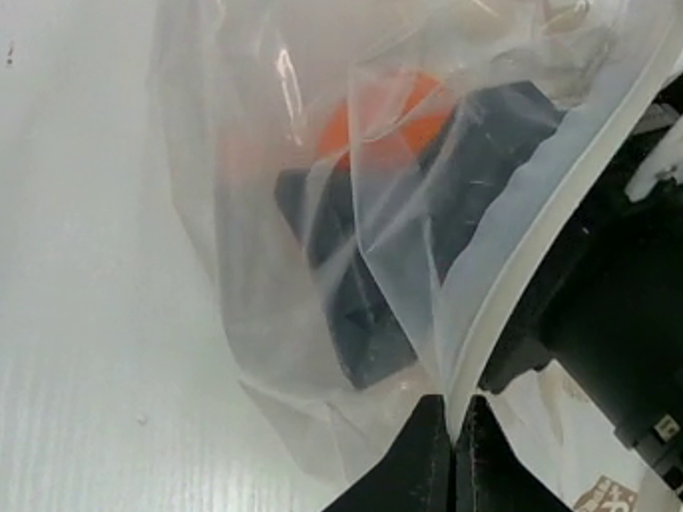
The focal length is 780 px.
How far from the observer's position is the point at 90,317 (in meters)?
0.25

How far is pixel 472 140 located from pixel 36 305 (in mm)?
148

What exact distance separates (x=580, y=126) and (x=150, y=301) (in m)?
0.16

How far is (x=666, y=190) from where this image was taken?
0.577 ft

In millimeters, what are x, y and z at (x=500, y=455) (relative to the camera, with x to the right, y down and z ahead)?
(22, 28, 106)

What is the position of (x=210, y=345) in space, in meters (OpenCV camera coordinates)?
(-0.044, 0.031, 0.270)

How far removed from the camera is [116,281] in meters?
0.26

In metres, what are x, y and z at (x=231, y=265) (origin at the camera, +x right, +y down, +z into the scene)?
(-0.037, 0.004, 0.275)

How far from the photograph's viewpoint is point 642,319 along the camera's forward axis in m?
0.18

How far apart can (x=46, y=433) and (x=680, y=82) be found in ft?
0.67

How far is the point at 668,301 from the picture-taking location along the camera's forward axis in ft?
0.57

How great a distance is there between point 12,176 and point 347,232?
10.0 centimetres

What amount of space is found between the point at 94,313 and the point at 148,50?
0.286 feet

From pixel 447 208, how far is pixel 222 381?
0.13m

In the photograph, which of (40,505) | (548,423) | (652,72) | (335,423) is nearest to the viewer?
(652,72)

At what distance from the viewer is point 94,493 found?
249 millimetres

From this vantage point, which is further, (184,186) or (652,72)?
(184,186)

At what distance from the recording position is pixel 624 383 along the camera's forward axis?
0.18 metres

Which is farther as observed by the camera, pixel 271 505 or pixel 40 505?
pixel 271 505

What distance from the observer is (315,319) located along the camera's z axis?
285 mm

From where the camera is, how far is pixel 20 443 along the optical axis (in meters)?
0.24

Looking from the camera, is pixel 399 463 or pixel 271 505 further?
pixel 271 505

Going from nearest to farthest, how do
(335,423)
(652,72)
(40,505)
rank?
(652,72) → (40,505) → (335,423)
